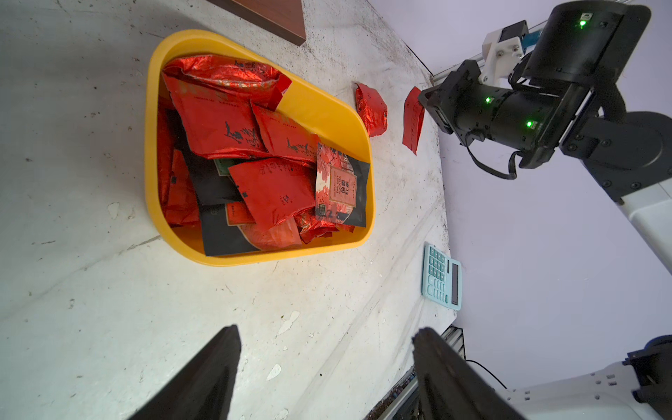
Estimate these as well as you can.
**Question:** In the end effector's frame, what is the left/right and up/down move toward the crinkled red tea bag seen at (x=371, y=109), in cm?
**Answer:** 7.2 cm right; 4.4 cm up

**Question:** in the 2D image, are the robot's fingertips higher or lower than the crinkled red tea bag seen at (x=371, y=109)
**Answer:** Lower

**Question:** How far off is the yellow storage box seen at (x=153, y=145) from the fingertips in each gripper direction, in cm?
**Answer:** 10.6 cm left; 5.5 cm up; 8.0 cm forward

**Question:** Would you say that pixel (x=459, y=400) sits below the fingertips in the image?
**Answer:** Yep

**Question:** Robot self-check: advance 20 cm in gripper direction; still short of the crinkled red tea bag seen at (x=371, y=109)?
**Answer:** Yep

